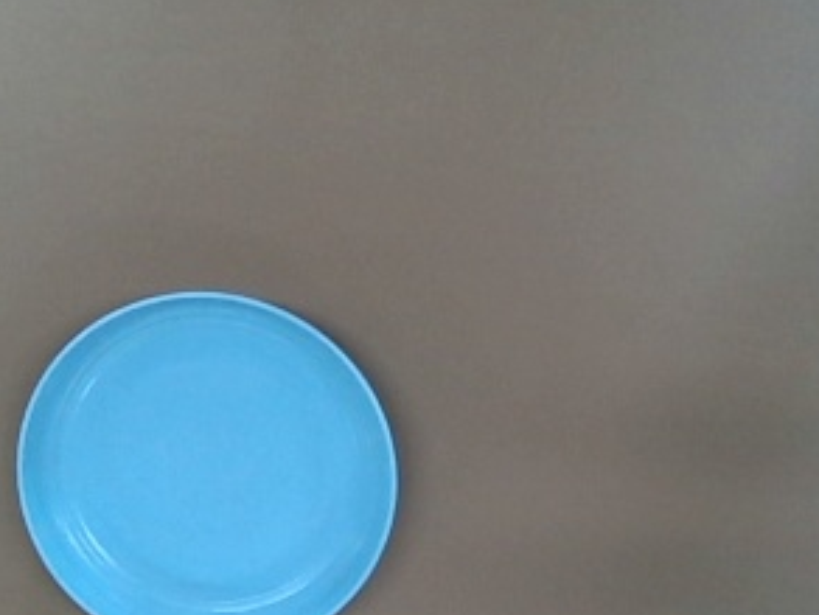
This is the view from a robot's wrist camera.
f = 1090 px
Suppose the blue plate located at (x=206, y=459) gets flicked horizontally so it crosses the whole picture before leaving. Does it go left or right?
Answer:
right
To slide the blue plate located at (x=206, y=459) toward the centre of the photo, which side of it should you push on, left or right?
Answer:
left
